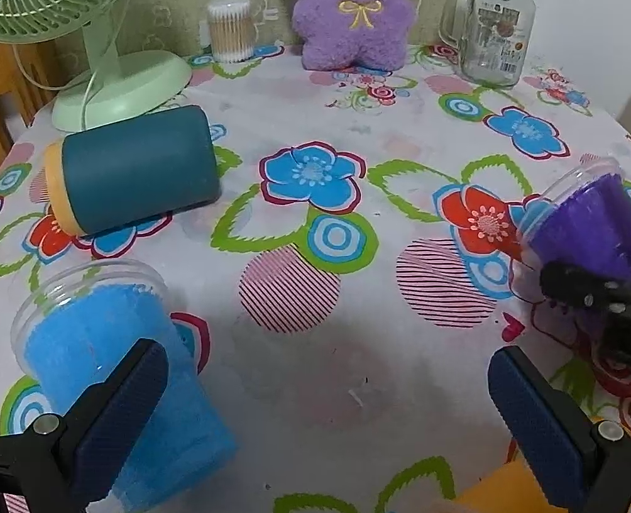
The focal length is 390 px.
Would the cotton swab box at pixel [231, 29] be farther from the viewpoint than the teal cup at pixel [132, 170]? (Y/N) Y.
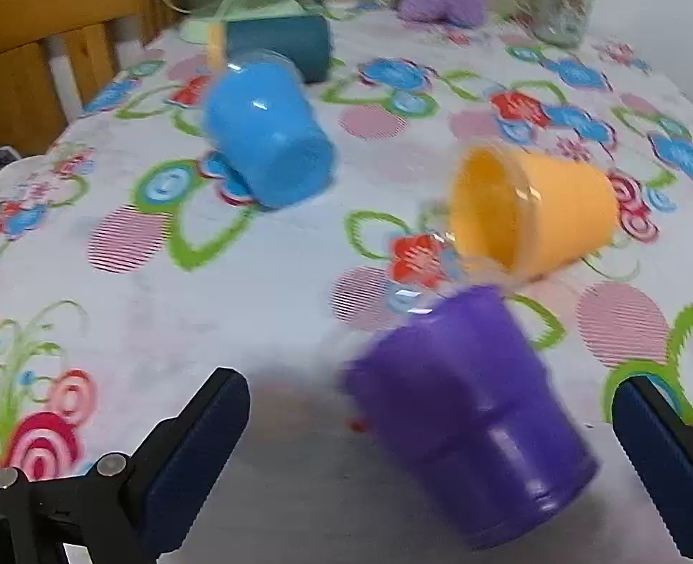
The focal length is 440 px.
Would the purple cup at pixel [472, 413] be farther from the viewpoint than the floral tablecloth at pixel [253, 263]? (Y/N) N.
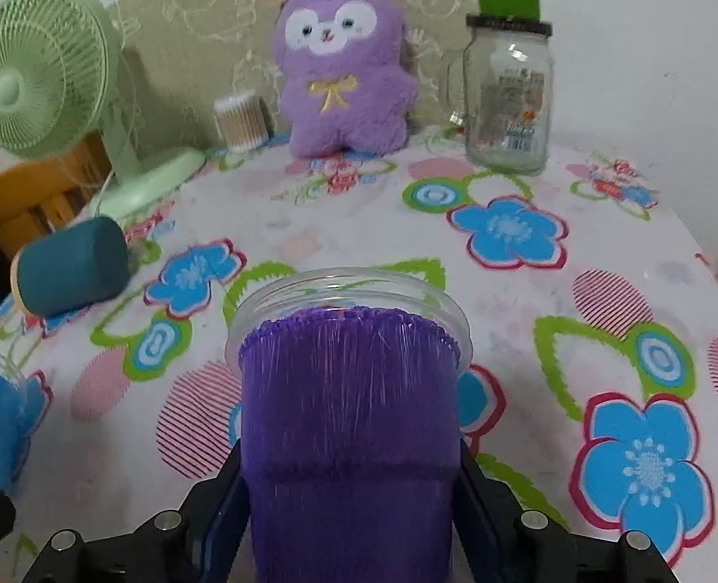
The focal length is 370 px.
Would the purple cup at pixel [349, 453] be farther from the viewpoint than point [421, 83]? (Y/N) N.
